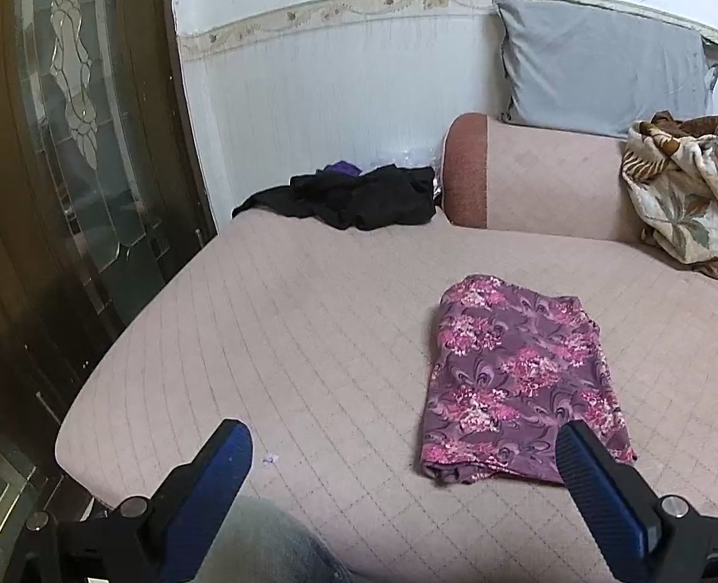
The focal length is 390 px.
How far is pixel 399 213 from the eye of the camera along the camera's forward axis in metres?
0.825

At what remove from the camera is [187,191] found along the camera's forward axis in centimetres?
124.3

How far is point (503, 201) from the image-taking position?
819mm

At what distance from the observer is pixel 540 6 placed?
705mm

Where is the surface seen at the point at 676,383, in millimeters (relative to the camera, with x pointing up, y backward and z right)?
(-122, -393, 427)

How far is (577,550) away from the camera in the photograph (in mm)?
261

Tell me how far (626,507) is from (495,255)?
710 millimetres

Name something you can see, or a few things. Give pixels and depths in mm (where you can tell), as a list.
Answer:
- grey pillow (599, 62): 711 mm
- glazed wooden door (24, 170)
- pink bolster (535, 177): 784 mm
- pink quilted sofa seat (292, 343): 564 mm

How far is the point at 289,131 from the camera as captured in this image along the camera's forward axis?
3.911 ft

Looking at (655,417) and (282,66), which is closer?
(655,417)

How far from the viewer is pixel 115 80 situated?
33.90 inches

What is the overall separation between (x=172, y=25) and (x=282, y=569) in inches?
56.35

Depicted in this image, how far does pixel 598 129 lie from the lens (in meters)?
0.785

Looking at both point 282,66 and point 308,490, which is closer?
point 308,490

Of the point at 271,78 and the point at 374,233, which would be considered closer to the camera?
the point at 374,233

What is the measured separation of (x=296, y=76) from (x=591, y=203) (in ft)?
3.007

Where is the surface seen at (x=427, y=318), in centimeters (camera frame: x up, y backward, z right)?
(-4.1, -57.6, 10.1)

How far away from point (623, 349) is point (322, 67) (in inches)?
42.34
